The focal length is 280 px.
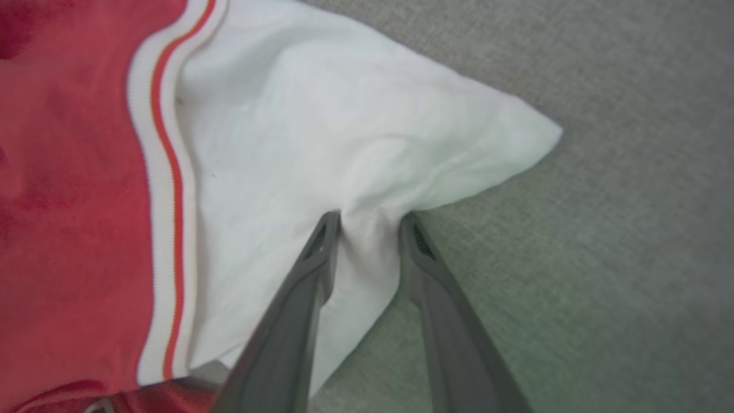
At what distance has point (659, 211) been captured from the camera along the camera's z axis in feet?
0.24

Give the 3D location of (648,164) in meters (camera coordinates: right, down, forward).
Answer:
(0.078, -0.010, 0.073)

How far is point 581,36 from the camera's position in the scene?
7.5 cm

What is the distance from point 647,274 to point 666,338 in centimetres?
2.1

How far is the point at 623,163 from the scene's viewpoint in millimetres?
75

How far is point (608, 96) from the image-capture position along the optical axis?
75 millimetres

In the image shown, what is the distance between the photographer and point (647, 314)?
0.247 feet

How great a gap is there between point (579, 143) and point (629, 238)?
0.03 meters

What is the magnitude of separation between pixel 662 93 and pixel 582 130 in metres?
0.02

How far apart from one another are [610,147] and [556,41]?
0.03 metres

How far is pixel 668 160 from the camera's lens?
71 millimetres

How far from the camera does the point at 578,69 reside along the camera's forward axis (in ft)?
0.25

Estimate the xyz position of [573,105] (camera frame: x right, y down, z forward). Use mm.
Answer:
(59, -28, 78)

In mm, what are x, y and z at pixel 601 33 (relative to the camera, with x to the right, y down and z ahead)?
(65, -47, 73)

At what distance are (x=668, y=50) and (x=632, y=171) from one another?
0.03 m

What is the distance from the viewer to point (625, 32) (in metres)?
0.07

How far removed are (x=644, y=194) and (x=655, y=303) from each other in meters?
0.03

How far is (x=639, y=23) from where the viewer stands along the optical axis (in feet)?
0.23
